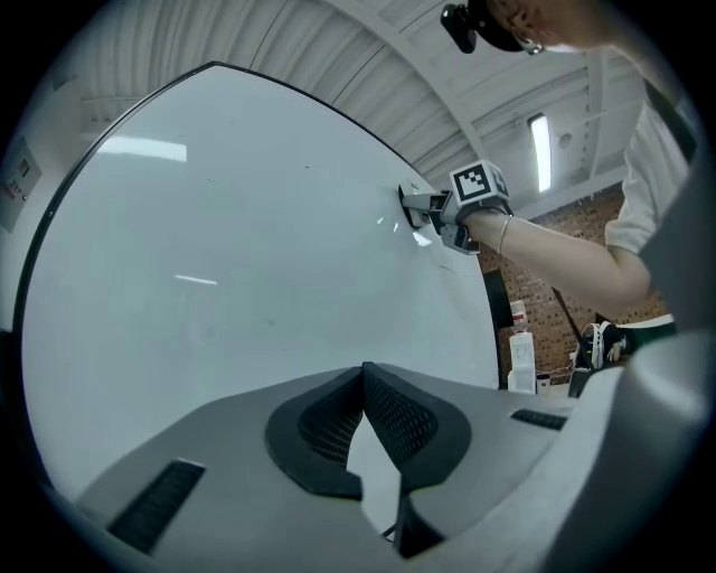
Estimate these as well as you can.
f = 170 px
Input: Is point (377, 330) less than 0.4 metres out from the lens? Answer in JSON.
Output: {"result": true}
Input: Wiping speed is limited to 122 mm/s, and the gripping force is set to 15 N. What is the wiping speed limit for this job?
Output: The wiping speed limit is 122 mm/s.
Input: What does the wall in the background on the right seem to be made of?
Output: Brick
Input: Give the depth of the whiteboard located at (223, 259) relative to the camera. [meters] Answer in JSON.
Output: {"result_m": 0.116}
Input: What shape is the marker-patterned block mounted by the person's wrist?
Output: Roughly a cube
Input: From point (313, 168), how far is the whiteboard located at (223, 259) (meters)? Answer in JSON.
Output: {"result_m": 0.173}
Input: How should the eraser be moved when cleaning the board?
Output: Keep it flat against the surface and wipe with light, even pressure.
